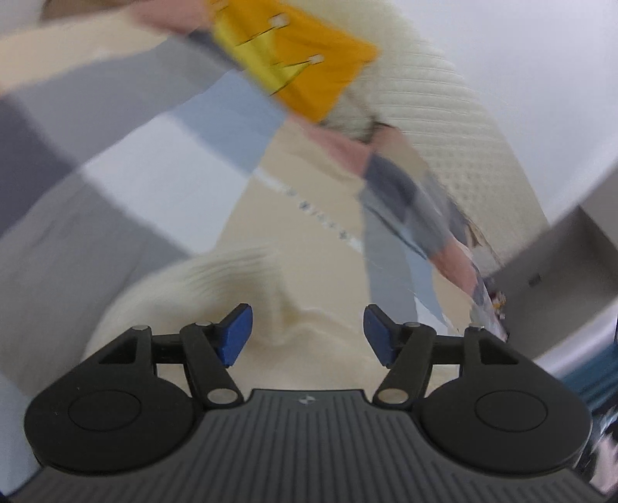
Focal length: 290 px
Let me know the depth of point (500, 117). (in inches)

36.8 inches

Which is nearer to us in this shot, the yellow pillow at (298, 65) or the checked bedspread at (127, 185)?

the checked bedspread

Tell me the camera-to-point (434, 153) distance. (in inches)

38.4 inches

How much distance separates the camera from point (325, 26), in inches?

26.7 inches

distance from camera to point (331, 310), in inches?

14.0 inches

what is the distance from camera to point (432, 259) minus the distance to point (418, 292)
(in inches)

7.6 inches

